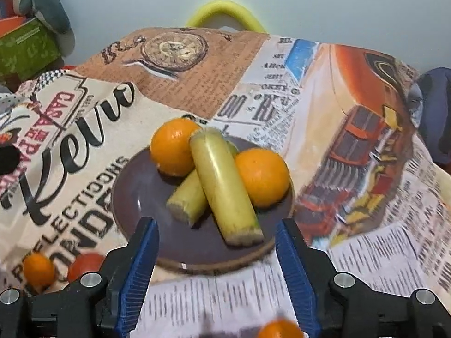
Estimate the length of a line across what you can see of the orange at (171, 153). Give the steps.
Actual size ≈ 6.2 cm
Edges: (169, 175), (177, 118)
Apparent size = √((177 - 169)² + (175 - 118)²) = 58 px
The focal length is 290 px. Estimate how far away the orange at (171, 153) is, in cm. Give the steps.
Depth = focal length × actual size / apparent size = 290 × 6.2 / 58 = 31.0 cm
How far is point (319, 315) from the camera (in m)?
0.065
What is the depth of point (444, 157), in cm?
101.0
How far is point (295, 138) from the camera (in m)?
0.361
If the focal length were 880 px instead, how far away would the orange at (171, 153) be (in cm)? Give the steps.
Depth = focal length × actual size / apparent size = 880 × 6.2 / 58 = 94.1 cm
